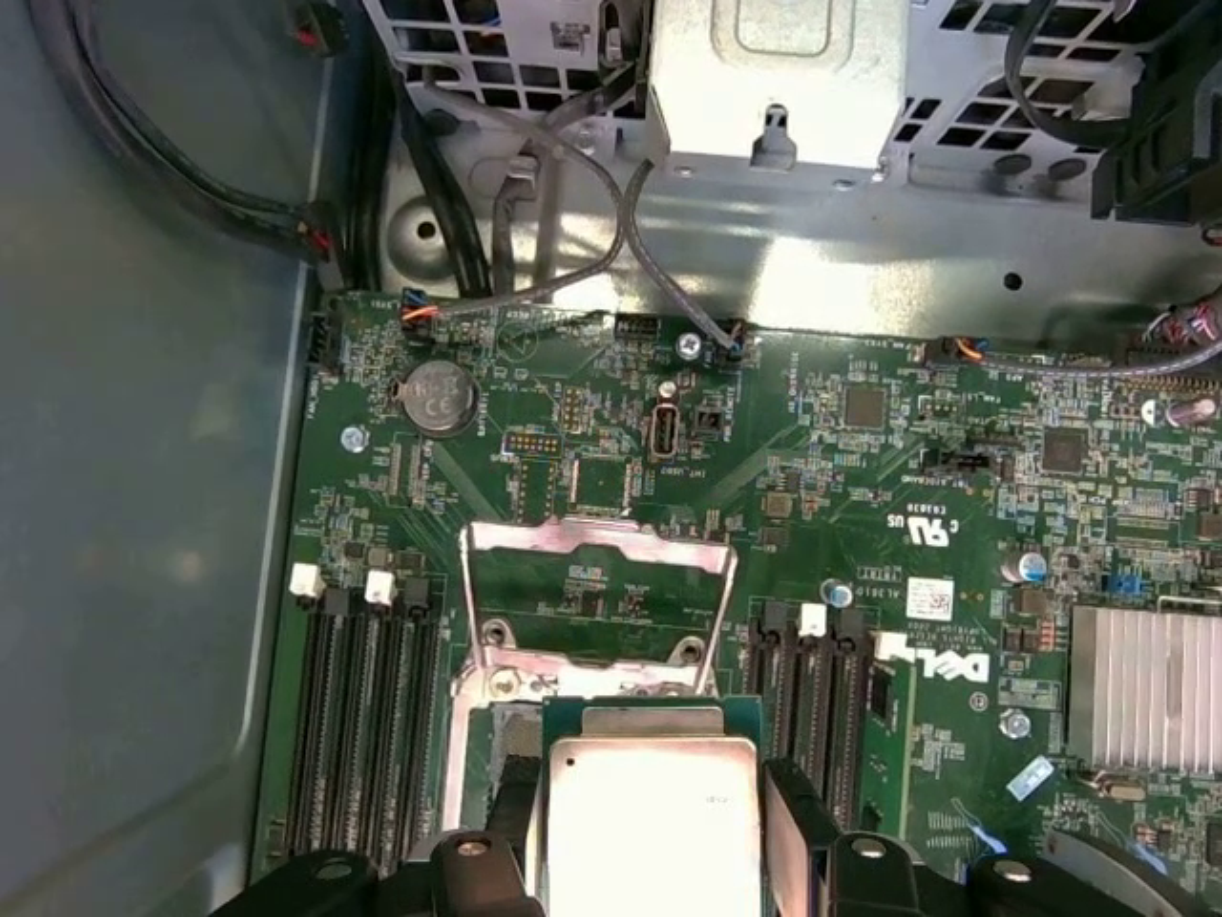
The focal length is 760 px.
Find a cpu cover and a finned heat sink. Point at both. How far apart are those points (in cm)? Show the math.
Cpu cover: at (596, 541), depth ≈ 21.5 cm
Finned heat sink: at (1146, 690), depth ≈ 20.2 cm
Difference across the image ≈ 15.4 cm
Depth difference = 21.5 − 20.2 = 1.3 cm
Distance = √(difference across the image² + depth difference²) = √(15.4² + 1.3²) = 15.5 cm
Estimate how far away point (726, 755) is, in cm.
14.1
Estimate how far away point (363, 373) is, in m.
0.221
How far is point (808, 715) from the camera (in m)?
0.209
